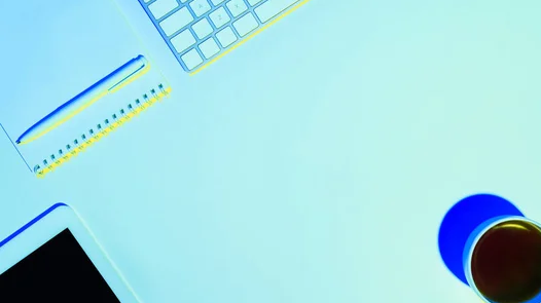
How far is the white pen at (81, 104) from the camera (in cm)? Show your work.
Opposite edges: (17, 144), (146, 60)
Actual size parallel to the image plane ~ 20.2 cm
Apparent size = sqrt((146 - 17)**2 + (144 - 60)**2) = 154 px
Focal length ~ 560 px
Distance from the camera = focal length * actual size / apparent size = 560 * 20.2 / 154 = 73.5 cm
